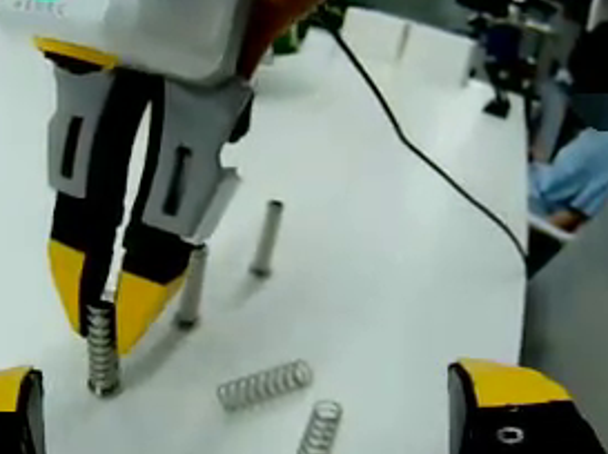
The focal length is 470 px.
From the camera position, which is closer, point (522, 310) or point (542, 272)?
point (522, 310)

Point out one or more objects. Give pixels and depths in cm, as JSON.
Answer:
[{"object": "spring", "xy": [103, 352], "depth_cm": 20.5}]

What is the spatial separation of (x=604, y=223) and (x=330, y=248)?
26.2 cm

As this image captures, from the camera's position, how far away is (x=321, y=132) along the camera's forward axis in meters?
0.69

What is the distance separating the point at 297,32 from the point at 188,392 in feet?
2.37

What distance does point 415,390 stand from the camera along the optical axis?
0.28 metres

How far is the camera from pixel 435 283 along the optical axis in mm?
399

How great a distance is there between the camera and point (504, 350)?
33.4cm

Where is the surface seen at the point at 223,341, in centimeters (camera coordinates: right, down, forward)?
(-4.8, 7.2, 28.5)

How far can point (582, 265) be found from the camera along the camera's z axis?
378 millimetres

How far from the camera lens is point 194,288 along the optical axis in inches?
10.68

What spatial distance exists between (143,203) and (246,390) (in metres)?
0.12

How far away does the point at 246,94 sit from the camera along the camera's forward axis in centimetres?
16.4

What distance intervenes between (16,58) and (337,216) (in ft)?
2.13

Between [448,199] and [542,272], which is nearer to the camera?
[542,272]

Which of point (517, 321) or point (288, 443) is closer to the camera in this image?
point (288, 443)

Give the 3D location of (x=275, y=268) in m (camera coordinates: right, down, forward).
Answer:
(-0.022, 0.032, 0.367)

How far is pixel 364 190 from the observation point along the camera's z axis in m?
0.54
